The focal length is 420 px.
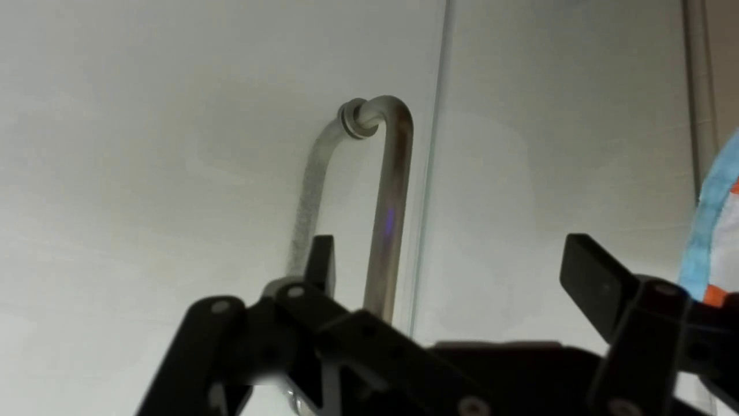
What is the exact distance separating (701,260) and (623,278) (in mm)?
353

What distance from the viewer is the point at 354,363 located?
0.086 m

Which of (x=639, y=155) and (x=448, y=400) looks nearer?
(x=448, y=400)

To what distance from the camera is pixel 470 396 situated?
72 mm

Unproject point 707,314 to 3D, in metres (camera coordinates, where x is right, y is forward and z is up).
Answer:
(0.090, 0.114, -0.028)

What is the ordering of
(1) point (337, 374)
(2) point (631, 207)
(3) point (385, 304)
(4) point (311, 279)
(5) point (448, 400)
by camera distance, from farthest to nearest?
(2) point (631, 207), (3) point (385, 304), (4) point (311, 279), (1) point (337, 374), (5) point (448, 400)

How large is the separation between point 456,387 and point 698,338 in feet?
0.268

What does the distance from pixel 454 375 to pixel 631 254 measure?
0.888m

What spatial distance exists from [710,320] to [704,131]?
0.995 m

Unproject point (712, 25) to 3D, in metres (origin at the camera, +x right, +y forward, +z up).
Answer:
(0.743, 0.924, 0.400)

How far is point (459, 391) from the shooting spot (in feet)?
0.240

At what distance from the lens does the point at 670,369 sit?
0.081 metres

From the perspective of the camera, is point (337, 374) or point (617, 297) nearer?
point (337, 374)

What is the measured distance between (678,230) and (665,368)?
3.074ft

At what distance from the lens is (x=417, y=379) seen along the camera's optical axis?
0.252ft

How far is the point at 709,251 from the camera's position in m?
0.383

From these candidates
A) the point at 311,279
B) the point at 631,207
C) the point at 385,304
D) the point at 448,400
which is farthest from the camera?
the point at 631,207

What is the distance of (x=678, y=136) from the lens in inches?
35.37

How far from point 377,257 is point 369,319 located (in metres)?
0.167

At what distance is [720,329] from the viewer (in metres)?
0.110

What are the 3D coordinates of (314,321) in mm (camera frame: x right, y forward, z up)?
(-14, 103, -27)

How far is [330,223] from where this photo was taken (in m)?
0.378
